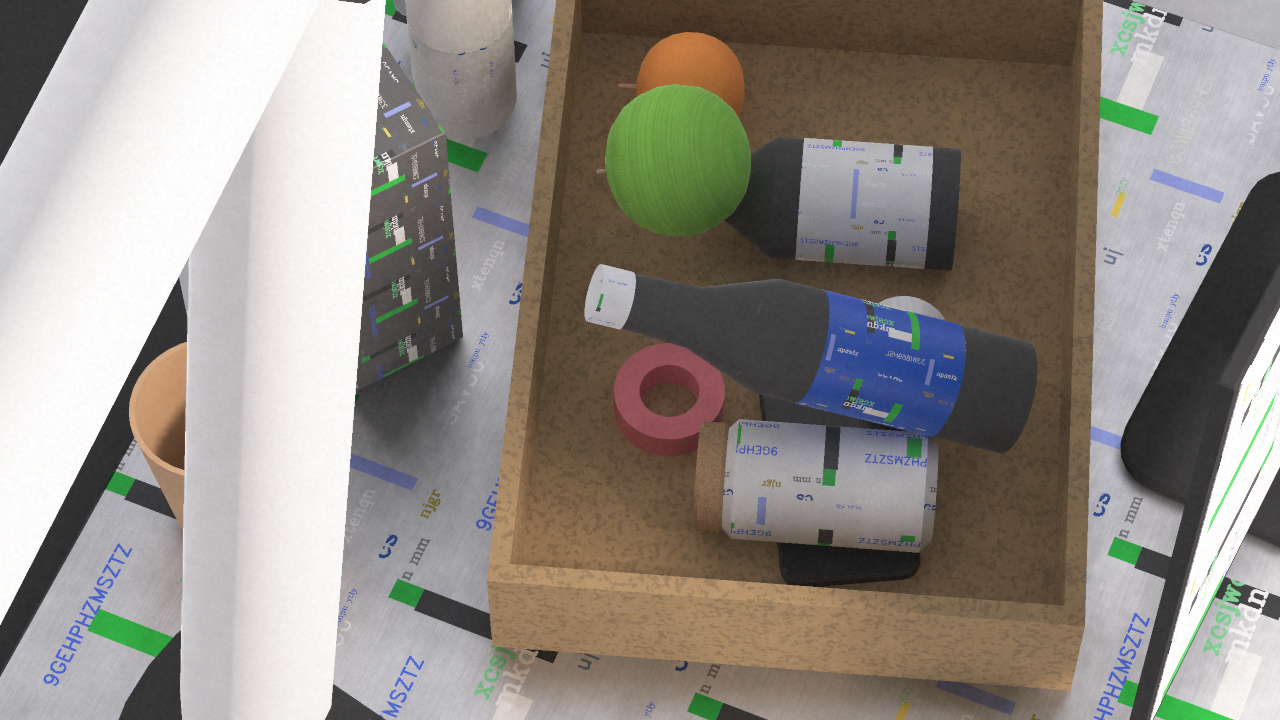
<question>Distance from camera: which is greater, the surface at (163, 345) or the bottle at (852, 202)? Answer in a sentence.</question>
<answer>The more distant is the surface at (163, 345).</answer>
<question>Let me know the depth of the surface at (181, 132). Answer in a sentence.</question>
<answer>It's about 1.23 meters away.</answer>
<question>The jar at (816, 485) farther than the surface at (1237, 392) by? Answer in a sentence.</question>
<answer>It's 0.38 meters deeper.</answer>
<question>Is the camera more than 0.96 meters away from the surface at (810, 270)? Return a boolean.</question>
<answer>True</answer>
<question>Range to the surface at (678, 59)? Tell me briefly.</question>
<answer>2.06 meters from the camera.</answer>
<question>How far from the camera would you say the surface at (133, 518) is? Tell me briefly.</question>
<answer>Close to 1.99 meters.</answer>
<question>Give me the range from the camera to the surface at (147, 642). Tell me briefly.</question>
<answer>Depth: 1.95 meters.</answer>
<question>Estimate how far the jar at (816, 485) lies from the bottle at (852, 202) in the physical scene. Tell me briefly.</question>
<answer>About 0.17 meters.</answer>
